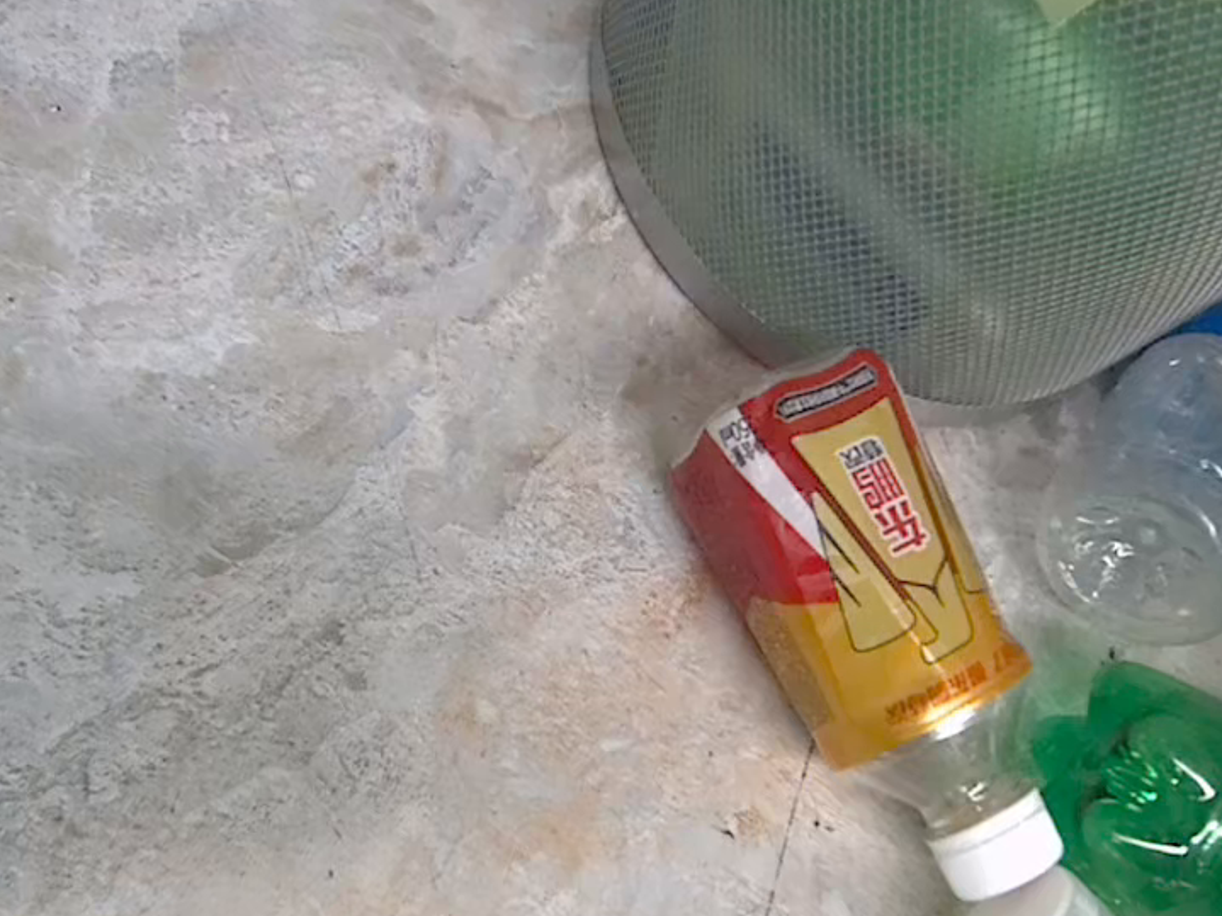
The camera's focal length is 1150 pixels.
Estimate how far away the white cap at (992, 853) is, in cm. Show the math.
Physical size ~ 3.0 cm
Edges: (943, 877), (1054, 824)
Size in the image = sqrt((1054 - 943)**2 + (877 - 824)**2) = 123 px
Depth = focal length * physical size / size in the image = 1150 * 3.0 / 123 = 28.0 cm
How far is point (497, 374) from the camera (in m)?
0.334
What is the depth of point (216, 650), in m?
0.285
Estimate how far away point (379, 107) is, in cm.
35.4
